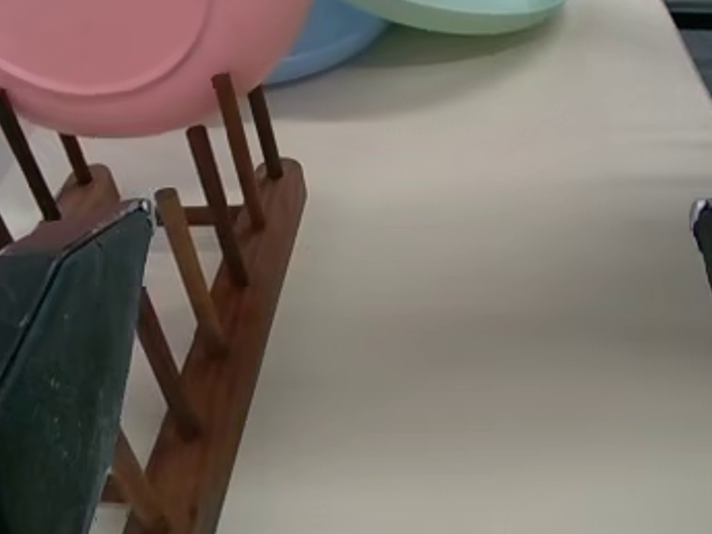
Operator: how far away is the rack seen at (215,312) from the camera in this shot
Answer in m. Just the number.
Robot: 0.32
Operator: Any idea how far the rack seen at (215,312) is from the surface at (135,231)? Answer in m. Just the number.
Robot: 0.22
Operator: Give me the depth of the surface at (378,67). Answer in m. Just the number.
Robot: 0.50
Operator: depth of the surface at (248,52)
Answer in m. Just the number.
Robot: 0.33
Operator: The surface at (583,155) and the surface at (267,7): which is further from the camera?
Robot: surface at (583,155)
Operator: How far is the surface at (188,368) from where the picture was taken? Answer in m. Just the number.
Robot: 0.32
